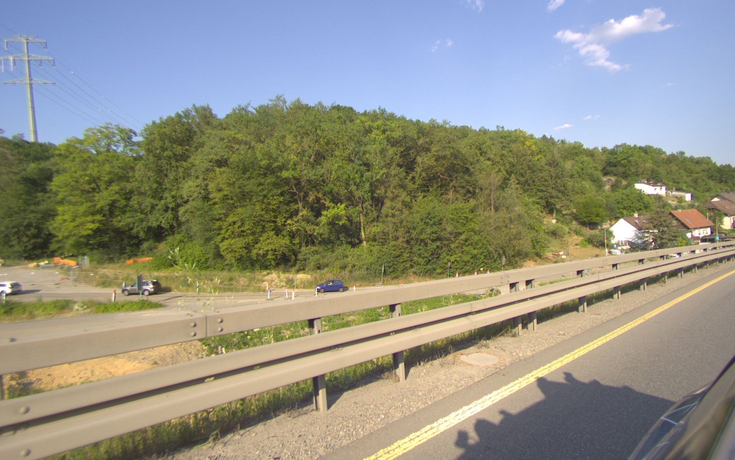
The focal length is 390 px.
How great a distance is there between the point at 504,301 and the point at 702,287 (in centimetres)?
3374

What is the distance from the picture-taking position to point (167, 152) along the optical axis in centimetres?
6414

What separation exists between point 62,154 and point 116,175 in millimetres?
9746

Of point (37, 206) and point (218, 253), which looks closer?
point (218, 253)

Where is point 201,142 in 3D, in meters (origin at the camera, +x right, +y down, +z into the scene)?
(-30.62, -15.62, 71.05)

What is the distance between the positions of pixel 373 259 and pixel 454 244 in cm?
1322

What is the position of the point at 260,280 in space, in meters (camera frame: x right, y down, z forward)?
(-15.24, 6.90, 54.96)

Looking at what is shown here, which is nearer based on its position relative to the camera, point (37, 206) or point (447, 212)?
point (447, 212)

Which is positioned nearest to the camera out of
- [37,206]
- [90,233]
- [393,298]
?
[393,298]

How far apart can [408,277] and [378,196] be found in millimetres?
15583

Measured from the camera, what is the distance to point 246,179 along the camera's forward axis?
54495mm

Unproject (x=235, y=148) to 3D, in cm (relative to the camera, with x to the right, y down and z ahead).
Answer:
(-2031, -1202, 5920)

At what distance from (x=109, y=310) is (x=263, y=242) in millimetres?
19092

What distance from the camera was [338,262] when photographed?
55.9 meters

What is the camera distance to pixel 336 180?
62550 millimetres

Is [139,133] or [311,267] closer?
[311,267]

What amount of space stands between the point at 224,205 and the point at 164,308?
19512mm

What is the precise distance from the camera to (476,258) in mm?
60338

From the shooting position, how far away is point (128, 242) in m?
72.3

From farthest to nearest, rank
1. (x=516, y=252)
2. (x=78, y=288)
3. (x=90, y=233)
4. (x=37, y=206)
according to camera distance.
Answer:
(x=37, y=206) > (x=90, y=233) > (x=516, y=252) > (x=78, y=288)

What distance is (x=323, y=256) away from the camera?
59553 millimetres

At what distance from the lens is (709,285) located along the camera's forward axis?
9890mm

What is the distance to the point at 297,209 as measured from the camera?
211 ft
